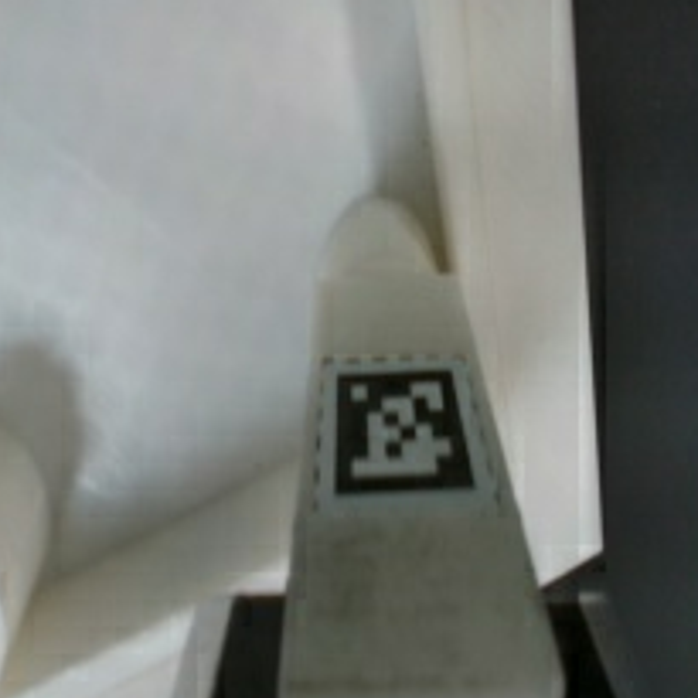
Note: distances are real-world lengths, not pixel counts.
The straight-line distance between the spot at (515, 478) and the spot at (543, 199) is 4.1 cm.
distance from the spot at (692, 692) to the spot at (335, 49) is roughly 18.0 cm
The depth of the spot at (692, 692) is 19.2 cm.
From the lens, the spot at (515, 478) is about 13.6 cm away.
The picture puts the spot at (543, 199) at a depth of 11.8 cm.
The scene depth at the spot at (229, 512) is 15.6 cm.
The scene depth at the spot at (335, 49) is 13.1 cm.
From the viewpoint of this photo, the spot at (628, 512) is 17.1 cm away.
